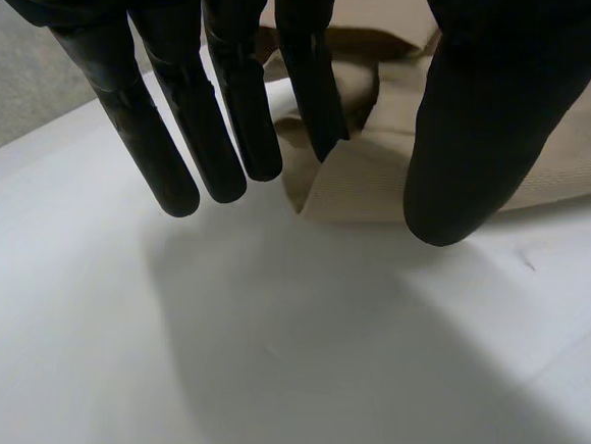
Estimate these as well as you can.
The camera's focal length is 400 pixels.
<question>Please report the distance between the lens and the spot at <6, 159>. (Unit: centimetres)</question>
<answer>The depth is 41.5 centimetres.</answer>
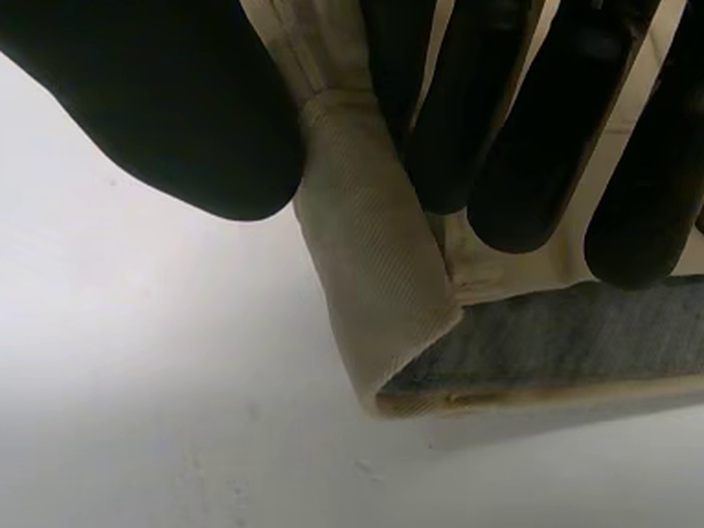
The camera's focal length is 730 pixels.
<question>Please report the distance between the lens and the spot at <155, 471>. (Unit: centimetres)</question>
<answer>The depth is 17.4 centimetres.</answer>
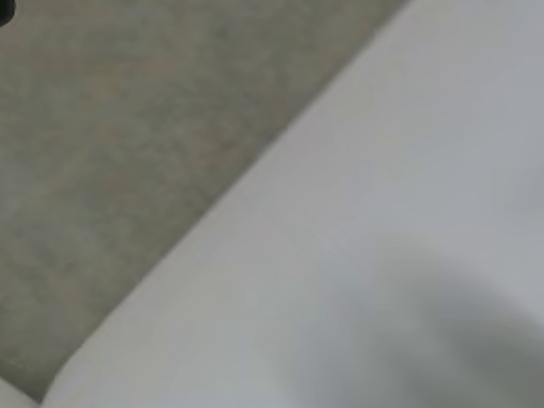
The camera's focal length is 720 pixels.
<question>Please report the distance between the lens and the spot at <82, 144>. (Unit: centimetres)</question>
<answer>The depth is 60.6 centimetres.</answer>
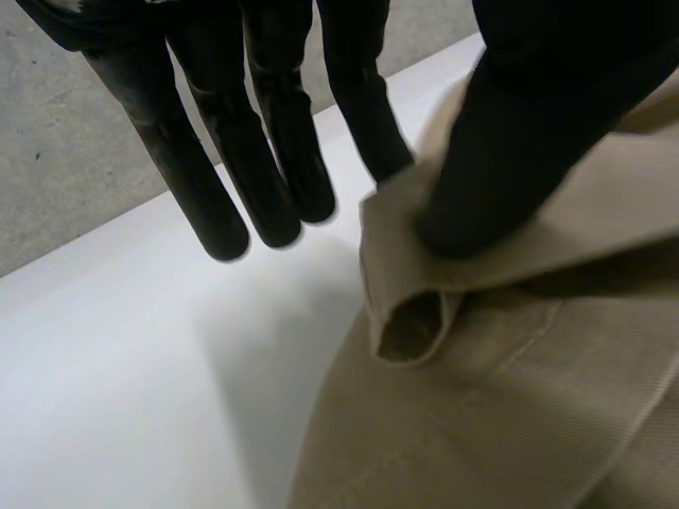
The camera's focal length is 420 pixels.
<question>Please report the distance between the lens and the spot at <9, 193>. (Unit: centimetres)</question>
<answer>The depth is 46.2 centimetres.</answer>
